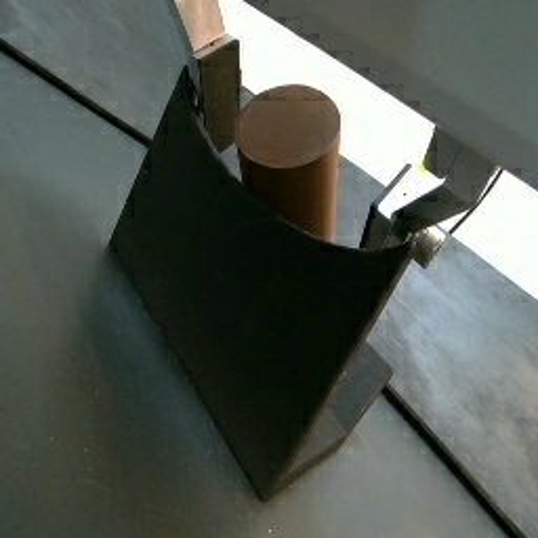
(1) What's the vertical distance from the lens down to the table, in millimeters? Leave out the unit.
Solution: 64
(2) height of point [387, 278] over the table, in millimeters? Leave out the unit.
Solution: 65
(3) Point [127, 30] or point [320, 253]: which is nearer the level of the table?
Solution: point [320, 253]
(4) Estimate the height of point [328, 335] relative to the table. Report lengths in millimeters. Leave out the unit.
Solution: 45
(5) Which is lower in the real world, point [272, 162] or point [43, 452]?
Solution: point [43, 452]
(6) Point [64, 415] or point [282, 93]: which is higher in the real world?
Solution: point [282, 93]
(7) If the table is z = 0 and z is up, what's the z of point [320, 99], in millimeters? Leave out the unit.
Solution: 94
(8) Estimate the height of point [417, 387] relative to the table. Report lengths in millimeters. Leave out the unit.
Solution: 22
